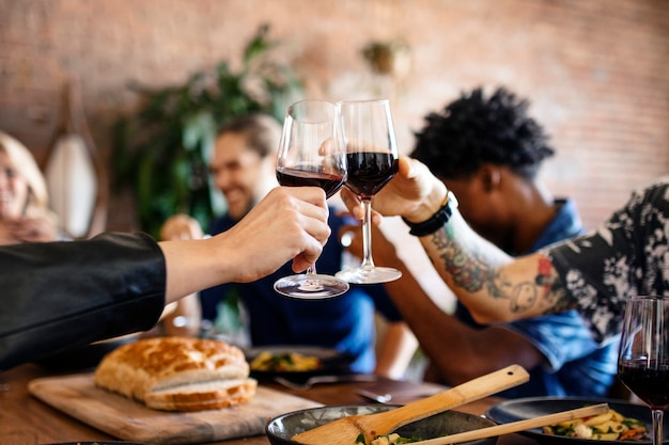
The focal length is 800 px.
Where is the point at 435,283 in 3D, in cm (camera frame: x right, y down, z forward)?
(67, 40, 527)

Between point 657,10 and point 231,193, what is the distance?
4744mm

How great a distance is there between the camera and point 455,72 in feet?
18.0

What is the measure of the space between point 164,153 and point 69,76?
609mm

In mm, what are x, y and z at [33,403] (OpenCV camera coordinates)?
(-628, 379, 1665)

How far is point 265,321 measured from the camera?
2.91 meters

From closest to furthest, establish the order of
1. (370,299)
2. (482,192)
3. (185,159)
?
(482,192) < (370,299) < (185,159)

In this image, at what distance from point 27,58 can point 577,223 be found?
293cm

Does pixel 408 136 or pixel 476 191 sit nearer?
pixel 476 191

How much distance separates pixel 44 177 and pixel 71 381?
2427 millimetres

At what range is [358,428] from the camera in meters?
1.19

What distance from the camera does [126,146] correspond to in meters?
4.16

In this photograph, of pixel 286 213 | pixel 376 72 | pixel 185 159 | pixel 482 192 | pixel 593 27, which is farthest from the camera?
pixel 593 27

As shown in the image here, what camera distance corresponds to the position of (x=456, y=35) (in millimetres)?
5504

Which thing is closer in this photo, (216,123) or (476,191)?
(476,191)

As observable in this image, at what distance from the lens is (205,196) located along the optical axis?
4168 millimetres

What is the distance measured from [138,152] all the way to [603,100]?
151 inches

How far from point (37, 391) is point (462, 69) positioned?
4.35 meters

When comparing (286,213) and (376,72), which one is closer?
(286,213)

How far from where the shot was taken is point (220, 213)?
414 centimetres

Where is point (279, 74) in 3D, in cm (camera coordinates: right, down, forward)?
(-32, -86, 463)

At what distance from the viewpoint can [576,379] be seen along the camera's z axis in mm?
2143

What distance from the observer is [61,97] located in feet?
13.4
